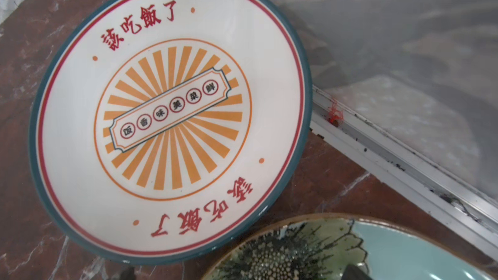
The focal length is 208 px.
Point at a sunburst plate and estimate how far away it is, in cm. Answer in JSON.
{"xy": [169, 120], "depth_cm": 16.1}
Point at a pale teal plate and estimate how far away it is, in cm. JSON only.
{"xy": [428, 274], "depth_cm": 10.6}
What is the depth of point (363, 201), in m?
0.13
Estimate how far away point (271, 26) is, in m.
0.15
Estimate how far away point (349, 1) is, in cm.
12.7
